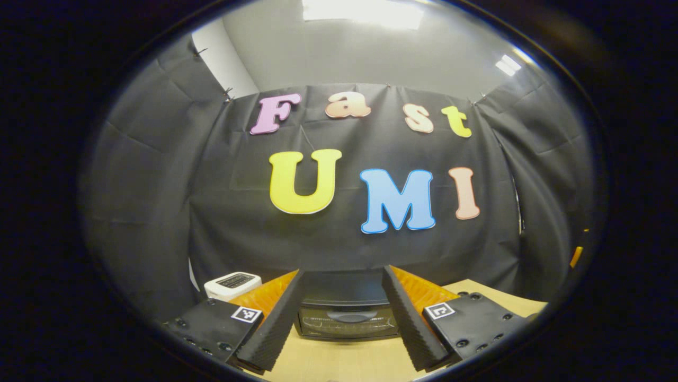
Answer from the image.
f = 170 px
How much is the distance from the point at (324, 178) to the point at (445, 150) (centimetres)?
71.5cm or so.

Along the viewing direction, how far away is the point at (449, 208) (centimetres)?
The point at (449, 208) sits about 74.3cm away.

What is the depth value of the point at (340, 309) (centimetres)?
It's 31.6cm away.

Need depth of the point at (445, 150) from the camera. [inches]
Roughly 31.9in from the viewpoint.

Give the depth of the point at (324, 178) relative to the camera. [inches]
About 29.8in.

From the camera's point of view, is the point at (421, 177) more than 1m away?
no

